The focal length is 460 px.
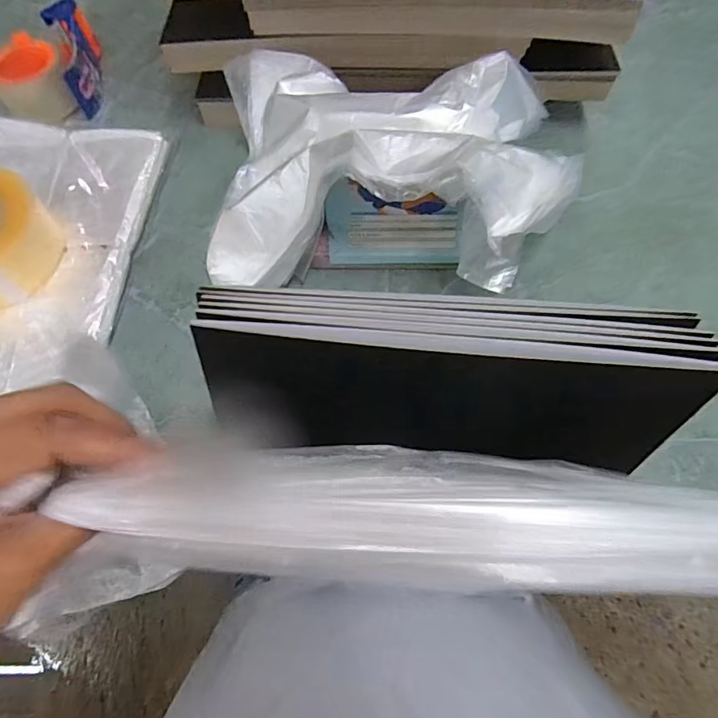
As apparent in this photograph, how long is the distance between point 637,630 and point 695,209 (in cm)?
102.9

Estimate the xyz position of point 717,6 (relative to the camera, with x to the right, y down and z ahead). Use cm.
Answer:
(50.4, -49.5, 64.1)

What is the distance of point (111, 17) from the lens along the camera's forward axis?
666 millimetres

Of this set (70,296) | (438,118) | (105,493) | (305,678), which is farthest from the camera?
(70,296)

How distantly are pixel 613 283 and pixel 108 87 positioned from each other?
66.5 centimetres

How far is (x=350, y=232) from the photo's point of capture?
17.69 inches

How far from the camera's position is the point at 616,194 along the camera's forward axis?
516mm

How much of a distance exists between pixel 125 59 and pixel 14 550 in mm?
705

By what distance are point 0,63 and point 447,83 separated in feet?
1.775

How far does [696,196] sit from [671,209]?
3.7 cm

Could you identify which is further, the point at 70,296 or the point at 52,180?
the point at 52,180

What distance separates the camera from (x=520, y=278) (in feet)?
1.497

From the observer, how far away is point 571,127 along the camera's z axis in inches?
21.29

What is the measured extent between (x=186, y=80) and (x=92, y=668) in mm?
1213

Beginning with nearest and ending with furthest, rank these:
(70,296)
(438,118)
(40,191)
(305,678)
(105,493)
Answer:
(105,493) → (305,678) → (438,118) → (70,296) → (40,191)

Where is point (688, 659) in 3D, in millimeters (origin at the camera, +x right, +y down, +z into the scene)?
(751, 685, 1039)

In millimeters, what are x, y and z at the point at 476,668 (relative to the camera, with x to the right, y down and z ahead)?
(88, 232, 341)

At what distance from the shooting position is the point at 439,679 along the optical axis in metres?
0.326

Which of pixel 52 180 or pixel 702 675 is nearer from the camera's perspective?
pixel 52 180

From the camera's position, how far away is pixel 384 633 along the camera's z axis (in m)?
0.380

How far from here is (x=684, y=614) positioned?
3.517 feet

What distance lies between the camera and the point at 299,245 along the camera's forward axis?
41.2cm

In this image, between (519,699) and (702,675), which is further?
(702,675)
